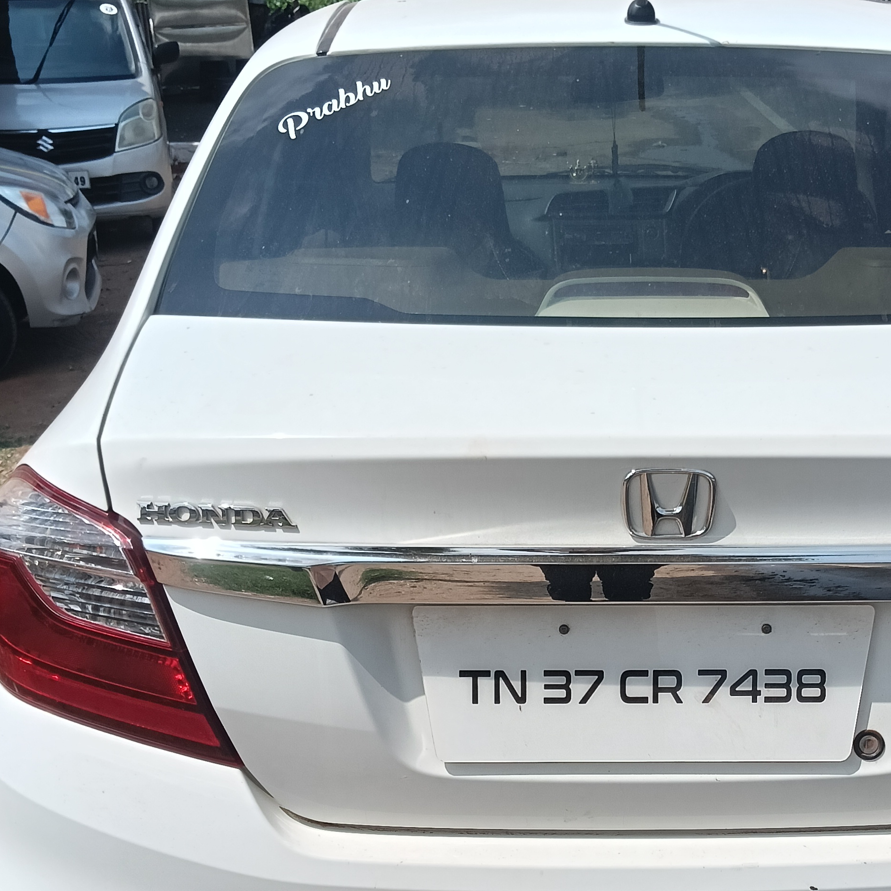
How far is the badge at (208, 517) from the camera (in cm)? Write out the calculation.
Endpoints: (139, 511), (290, 519)
Physical span: about 16.4 cm
Span in the image = sqrt((290 - 139)^2 + (519 - 511)^2) = 151 px
Focal length: about 1510 px
Distance = focal length * physical span / span in the image = 1510 * 16.4 / 151 = 164.0 cm
